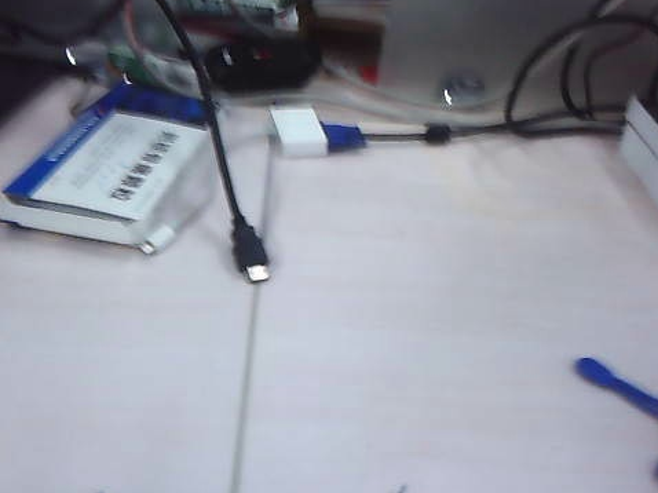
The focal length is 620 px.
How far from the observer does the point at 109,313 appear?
14.20 inches

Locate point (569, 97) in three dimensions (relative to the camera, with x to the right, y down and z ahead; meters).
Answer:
(0.231, -0.144, 0.617)

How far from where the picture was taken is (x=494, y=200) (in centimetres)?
51.0

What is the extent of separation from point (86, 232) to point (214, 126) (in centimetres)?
11.3

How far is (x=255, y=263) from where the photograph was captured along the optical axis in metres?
0.395

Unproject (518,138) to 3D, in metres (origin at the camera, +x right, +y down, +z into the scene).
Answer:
(0.179, -0.102, 0.604)

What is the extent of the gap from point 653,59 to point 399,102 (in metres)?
0.234

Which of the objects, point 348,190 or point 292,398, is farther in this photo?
point 348,190

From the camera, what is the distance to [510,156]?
1.884 ft

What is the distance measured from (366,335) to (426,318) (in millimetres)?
43

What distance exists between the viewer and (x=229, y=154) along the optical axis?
1.698ft

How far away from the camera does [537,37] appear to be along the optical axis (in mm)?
608

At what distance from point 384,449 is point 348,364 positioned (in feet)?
0.186

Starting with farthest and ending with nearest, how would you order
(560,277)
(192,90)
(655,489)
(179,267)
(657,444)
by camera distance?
1. (192,90)
2. (560,277)
3. (179,267)
4. (657,444)
5. (655,489)

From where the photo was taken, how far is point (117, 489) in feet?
0.905

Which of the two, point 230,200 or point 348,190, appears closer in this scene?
point 230,200

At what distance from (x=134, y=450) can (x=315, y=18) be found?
0.498 m

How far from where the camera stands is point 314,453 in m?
0.303

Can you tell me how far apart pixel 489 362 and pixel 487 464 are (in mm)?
70

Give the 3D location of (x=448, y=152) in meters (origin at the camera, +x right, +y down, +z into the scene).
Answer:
(0.106, -0.084, 0.566)

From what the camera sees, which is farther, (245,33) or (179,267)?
(245,33)

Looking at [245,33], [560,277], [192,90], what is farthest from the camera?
[245,33]

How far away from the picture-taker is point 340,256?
429mm
